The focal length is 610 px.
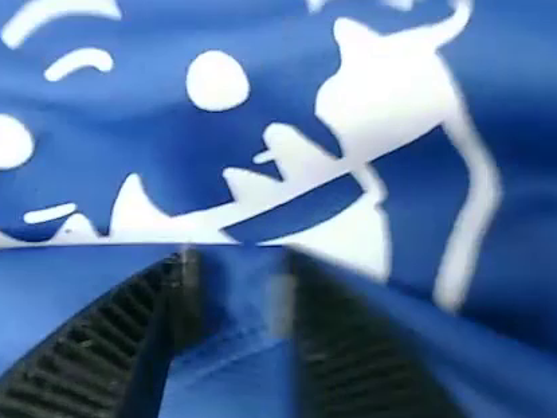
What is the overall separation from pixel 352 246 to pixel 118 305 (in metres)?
0.05

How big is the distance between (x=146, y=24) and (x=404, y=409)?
8.6cm

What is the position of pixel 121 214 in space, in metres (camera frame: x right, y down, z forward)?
(-0.035, 0.001, 0.136)

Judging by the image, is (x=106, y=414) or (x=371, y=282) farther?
(x=371, y=282)

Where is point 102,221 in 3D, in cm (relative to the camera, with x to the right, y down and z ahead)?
(-4.0, 0.3, 13.6)

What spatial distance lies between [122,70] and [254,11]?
30 millimetres

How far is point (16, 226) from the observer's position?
5.40 inches

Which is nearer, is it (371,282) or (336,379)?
(336,379)

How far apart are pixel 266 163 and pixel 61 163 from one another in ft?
0.15

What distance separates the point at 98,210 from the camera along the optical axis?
13.6 centimetres

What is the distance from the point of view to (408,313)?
135 mm

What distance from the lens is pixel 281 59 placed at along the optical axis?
0.12m

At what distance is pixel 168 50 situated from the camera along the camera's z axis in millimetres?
123

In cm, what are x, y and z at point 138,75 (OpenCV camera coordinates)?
(-2.9, -2.8, 12.4)

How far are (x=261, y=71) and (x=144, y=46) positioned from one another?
0.083 ft

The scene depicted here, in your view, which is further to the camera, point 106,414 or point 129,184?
point 129,184

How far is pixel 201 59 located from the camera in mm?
122

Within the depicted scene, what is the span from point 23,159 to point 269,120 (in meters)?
0.06

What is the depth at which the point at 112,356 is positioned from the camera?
9.6 centimetres

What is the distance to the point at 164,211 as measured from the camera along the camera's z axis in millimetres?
135

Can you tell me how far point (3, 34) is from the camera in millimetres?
123
